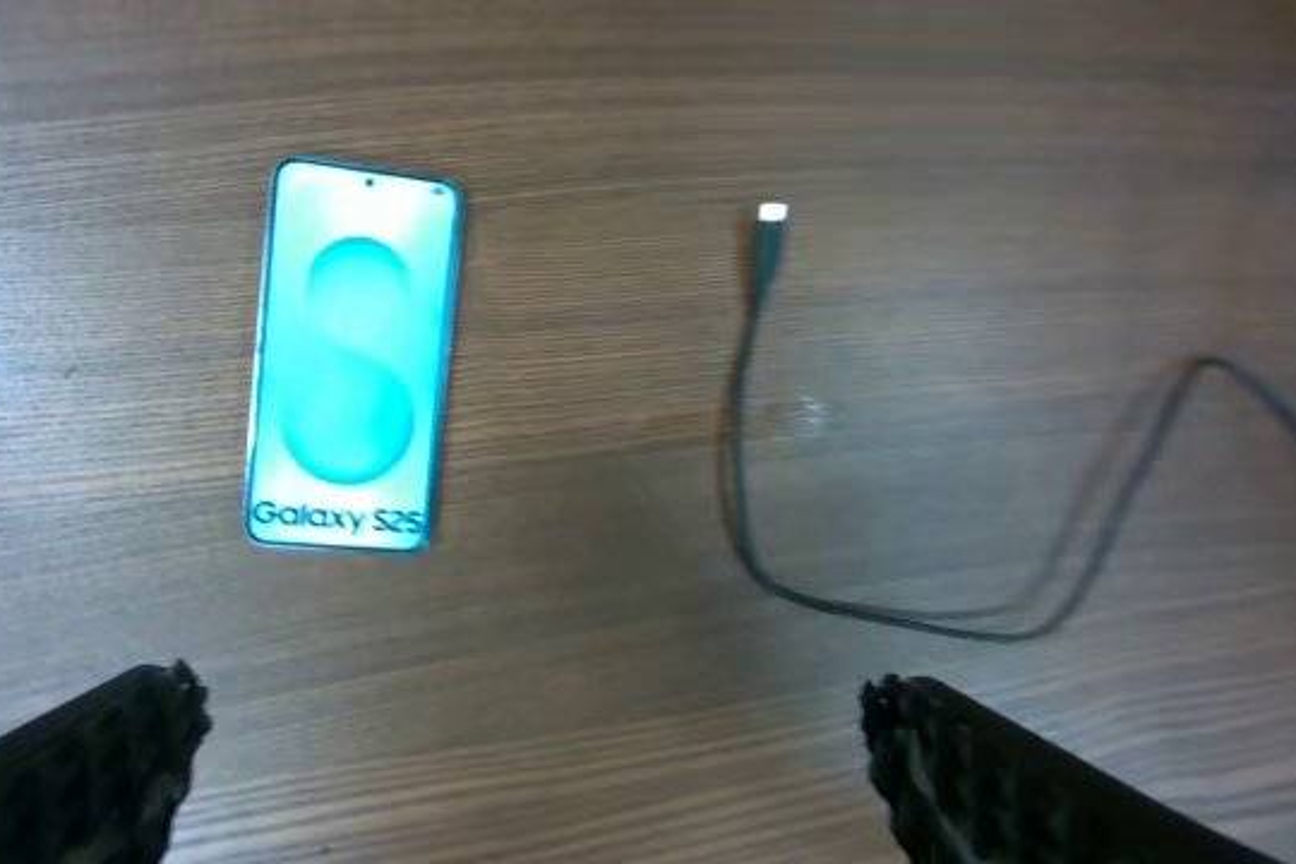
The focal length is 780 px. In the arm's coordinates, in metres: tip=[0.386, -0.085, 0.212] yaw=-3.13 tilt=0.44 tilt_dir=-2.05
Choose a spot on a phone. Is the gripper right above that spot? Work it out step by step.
Phone: at (361, 255)
Spot straight below the gripper: (425, 480)
Gap right in the picture ≈ -0.023 m
Gap up in the picture ≈ 0.085 m
Picture right, in the arm's axes = (cos(yaw), sin(yaw)) = (cos(-3.13), sin(-3.13)) = (-1.000, -0.012)
Picture up, in the arm's axes = (-sin(yaw), cos(yaw)) = (0.012, -1.000)
Move = gap right × picture right + gap up × picture up = -0.023 × (-1.000, -0.012) + 0.085 × (0.012, -1.000) = (0.024, -0.085) m
New position = tip + move = (0.386, -0.085) + (0.024, -0.085) = (0.410, -0.170) m
Distance to move = √(0.024² + (-0.085)²) = 0.088 m
Lined up (within 0.02 m)? 0.088 ≥ 0.02, so no
